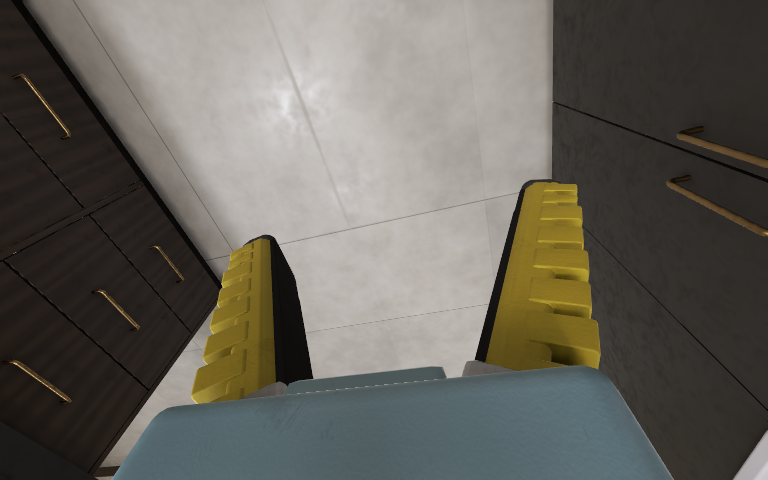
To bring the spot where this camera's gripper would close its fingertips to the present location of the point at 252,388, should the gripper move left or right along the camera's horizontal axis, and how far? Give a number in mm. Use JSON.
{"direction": "left", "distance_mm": 35}

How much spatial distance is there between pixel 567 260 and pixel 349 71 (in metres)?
1.158

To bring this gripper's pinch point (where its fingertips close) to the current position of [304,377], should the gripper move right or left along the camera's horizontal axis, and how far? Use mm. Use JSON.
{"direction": "left", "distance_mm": 29}

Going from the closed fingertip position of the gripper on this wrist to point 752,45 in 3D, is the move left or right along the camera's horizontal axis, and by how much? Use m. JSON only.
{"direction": "right", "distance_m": 0.469}

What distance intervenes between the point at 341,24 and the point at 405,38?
211mm

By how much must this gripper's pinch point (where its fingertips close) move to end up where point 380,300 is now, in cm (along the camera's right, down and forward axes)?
(-2.4, 32.1, 148.3)

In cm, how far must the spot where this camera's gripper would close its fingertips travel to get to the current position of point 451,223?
125.3

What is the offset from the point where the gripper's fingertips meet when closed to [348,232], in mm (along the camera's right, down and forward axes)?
(-168, -33, 1269)

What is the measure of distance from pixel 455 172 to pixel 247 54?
0.856 meters

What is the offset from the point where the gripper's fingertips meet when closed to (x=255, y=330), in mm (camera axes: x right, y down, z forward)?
(-41, 27, -54)

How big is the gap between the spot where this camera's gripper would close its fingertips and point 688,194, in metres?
0.603

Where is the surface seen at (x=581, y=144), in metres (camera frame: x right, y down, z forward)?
(0.562, -0.272, 0.875)

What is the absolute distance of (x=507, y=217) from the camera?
1.326 m

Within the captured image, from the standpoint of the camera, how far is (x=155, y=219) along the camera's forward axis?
49.67 inches

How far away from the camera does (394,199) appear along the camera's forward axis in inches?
51.56

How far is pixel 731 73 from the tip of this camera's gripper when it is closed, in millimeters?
605

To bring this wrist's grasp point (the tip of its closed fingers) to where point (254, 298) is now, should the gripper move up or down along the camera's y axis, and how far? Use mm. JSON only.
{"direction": "down", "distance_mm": 21}

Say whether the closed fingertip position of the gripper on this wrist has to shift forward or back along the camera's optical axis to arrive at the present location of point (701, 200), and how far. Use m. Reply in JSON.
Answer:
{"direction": "forward", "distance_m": 0.332}

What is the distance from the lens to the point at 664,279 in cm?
64.8

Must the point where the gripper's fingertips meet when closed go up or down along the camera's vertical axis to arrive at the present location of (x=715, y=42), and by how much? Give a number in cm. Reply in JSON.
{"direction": "up", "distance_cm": 28.2}
